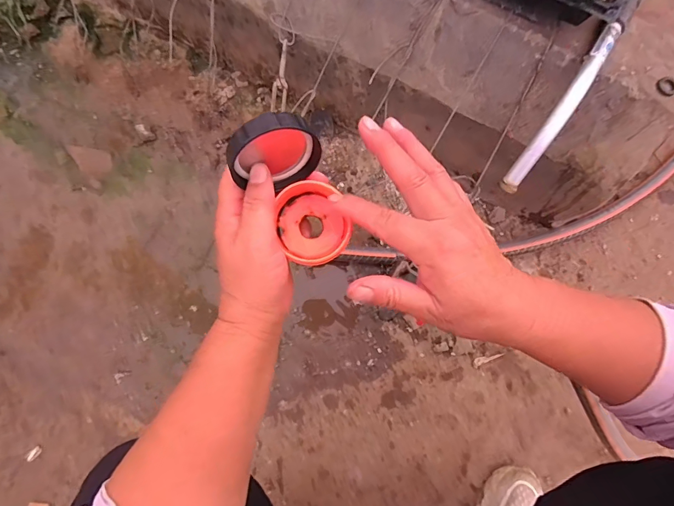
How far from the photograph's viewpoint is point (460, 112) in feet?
1.828

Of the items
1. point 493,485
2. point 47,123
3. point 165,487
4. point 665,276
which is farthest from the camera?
point 47,123

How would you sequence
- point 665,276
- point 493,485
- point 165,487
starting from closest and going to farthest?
point 165,487 → point 493,485 → point 665,276

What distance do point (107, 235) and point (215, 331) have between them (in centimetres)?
55.5

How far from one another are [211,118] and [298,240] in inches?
21.40

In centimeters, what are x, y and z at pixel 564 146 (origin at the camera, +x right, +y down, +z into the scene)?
(30.8, -14.5, 53.4)

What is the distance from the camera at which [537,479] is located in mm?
580

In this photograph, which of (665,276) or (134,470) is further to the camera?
(665,276)

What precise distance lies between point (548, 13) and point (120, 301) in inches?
29.84

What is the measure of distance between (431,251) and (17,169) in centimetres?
83.1

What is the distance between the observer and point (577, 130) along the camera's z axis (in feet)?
1.709

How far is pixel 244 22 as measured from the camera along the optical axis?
2.065ft

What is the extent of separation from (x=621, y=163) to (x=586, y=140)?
0.055 metres

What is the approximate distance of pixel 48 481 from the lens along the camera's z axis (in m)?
0.591

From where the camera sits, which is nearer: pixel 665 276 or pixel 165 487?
pixel 165 487

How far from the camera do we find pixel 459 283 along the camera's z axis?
0.234m

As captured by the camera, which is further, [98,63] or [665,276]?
[98,63]

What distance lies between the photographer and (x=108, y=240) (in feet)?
2.295

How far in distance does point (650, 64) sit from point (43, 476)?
3.316 ft

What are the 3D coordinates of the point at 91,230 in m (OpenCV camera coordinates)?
(-0.438, -0.040, 0.705)

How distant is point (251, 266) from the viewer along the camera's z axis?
252 millimetres

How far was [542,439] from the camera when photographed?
0.620m

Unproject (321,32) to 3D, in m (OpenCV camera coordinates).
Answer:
(-0.022, -0.324, 0.579)
